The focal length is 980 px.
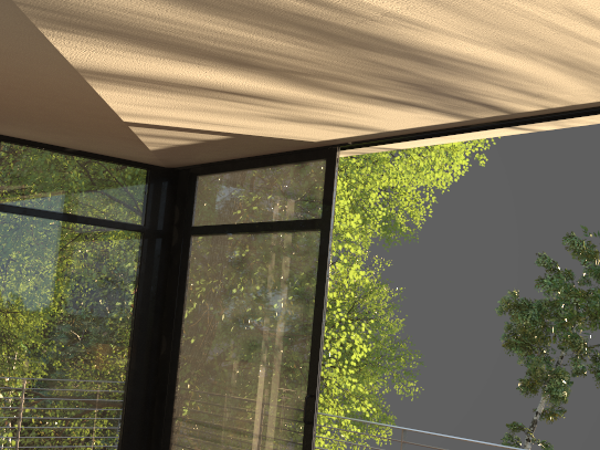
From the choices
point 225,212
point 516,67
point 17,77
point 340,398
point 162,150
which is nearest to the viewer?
point 516,67

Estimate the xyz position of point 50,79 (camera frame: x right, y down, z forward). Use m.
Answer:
(-0.86, -0.50, 3.43)

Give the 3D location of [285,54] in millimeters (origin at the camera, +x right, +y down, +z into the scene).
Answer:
(-42, -511, 2942)

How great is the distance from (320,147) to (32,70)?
2883 millimetres

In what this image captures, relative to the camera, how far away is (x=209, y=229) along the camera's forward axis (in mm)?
6869

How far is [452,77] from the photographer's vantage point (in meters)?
3.46

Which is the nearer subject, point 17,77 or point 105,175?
point 17,77

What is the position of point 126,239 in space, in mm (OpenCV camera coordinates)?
(-1245, 104, 7102)

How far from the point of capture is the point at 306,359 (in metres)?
5.83

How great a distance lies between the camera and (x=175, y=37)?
265 centimetres

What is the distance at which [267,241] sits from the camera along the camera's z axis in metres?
6.30

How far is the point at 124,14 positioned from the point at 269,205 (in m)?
3.99

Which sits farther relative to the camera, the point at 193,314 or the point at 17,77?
the point at 193,314

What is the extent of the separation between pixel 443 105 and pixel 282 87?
924mm

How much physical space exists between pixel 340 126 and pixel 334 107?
2.40ft

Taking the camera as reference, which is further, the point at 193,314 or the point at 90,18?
the point at 193,314

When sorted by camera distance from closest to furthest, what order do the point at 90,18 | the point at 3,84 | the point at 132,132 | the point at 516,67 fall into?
the point at 90,18 < the point at 516,67 < the point at 3,84 < the point at 132,132

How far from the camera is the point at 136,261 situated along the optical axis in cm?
714

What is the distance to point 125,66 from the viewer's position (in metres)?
3.08

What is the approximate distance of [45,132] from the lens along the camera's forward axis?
5.77 meters

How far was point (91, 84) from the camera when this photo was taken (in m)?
3.41

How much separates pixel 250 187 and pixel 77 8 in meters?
4.26

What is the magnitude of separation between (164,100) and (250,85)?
1.52ft
